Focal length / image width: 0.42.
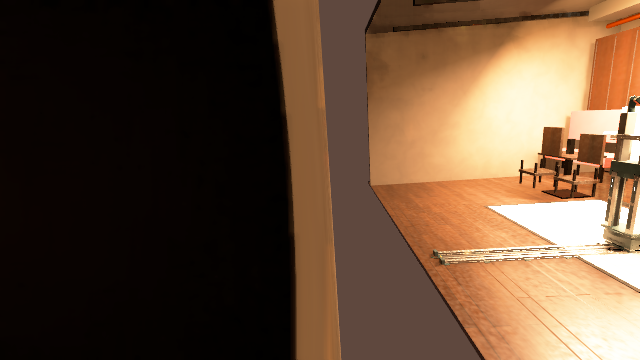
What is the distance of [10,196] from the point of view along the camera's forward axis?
9.1cm

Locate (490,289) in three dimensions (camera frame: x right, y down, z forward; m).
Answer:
(1.639, 1.052, 2.722)

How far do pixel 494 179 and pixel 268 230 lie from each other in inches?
300.93

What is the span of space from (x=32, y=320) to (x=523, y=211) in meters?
5.667

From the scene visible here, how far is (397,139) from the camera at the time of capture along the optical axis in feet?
22.325

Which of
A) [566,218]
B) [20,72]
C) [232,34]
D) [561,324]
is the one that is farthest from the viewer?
[566,218]

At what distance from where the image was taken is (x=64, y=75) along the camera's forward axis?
0.113 metres

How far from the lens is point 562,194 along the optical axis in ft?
17.071

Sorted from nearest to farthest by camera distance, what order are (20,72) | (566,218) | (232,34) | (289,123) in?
1. (289,123)
2. (20,72)
3. (232,34)
4. (566,218)

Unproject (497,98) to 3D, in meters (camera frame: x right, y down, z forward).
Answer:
(4.109, -1.887, 6.556)

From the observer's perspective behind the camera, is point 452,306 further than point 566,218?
No

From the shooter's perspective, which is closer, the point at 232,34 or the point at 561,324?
the point at 232,34

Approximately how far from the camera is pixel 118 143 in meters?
0.139

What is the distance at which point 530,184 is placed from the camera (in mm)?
6155

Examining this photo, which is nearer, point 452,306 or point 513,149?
point 452,306

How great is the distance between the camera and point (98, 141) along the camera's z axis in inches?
5.01

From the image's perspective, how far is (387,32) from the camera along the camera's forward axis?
630.4cm

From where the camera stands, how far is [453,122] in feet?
21.957

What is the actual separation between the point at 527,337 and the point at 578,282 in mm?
1125

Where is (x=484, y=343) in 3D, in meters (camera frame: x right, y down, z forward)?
(1.223, 1.216, 2.106)

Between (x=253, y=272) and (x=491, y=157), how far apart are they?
7779mm

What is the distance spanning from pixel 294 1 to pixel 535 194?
684.0cm

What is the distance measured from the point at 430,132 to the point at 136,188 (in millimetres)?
7236
